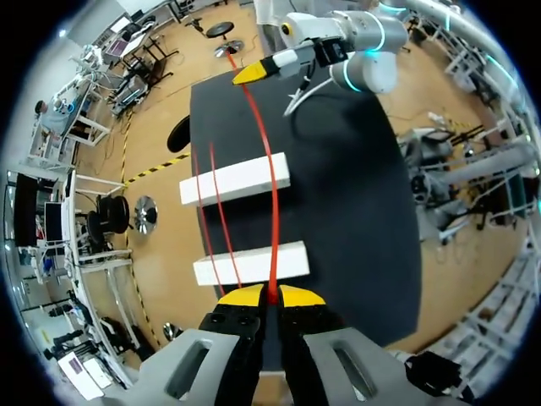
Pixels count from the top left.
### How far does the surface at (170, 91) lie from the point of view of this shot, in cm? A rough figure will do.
I'd estimate 151 cm.

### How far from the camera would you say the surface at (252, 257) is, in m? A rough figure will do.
Roughly 0.39 m.

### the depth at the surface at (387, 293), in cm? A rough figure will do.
Somewhere near 45 cm.

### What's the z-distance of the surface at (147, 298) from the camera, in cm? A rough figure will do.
Its depth is about 139 cm.

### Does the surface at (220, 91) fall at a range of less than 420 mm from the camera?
no

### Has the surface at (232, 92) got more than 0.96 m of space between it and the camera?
no

